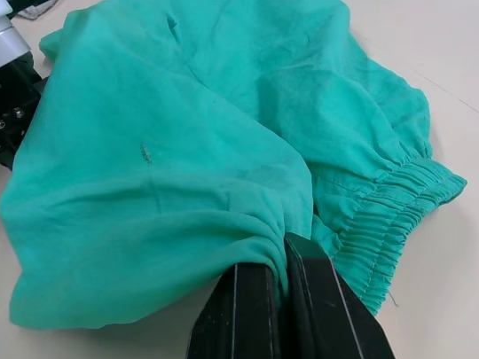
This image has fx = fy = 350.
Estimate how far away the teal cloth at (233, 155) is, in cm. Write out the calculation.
Real size ≈ 20.4 cm
Endpoints: (14, 168), (429, 145)
Size in pixels = √((429 - 14)² + (168 - 145)²) = 416 px
Depth = focal length · real size / size in pixels = 350 · 20.4 / 416 = 17.2 cm
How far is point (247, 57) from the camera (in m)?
0.244
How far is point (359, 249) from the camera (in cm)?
14.5
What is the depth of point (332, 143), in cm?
16.2
